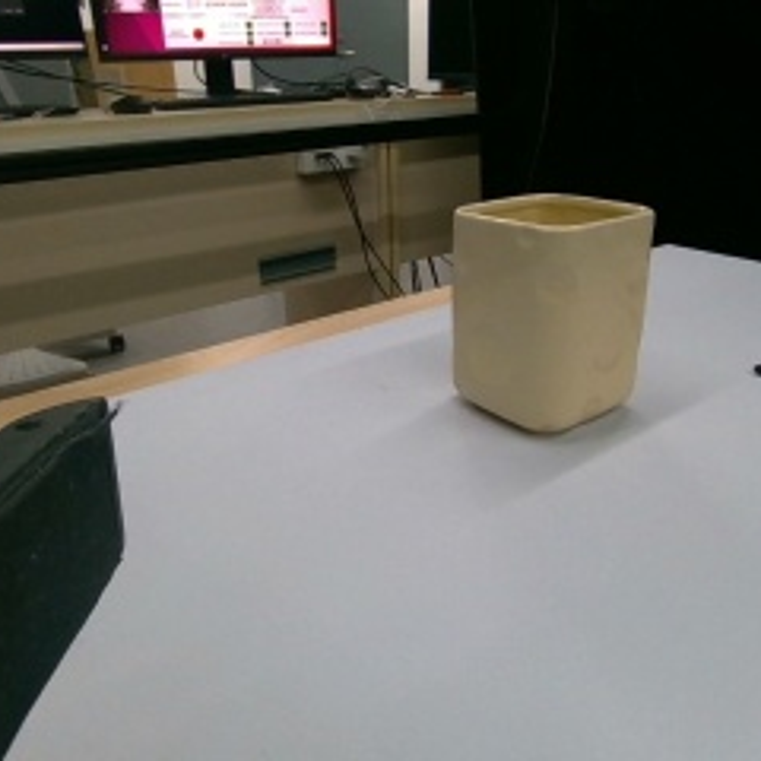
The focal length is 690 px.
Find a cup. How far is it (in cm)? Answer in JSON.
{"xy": [550, 248], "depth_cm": 31.5}
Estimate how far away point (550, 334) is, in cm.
33.0
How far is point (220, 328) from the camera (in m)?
2.128
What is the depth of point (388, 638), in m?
0.235
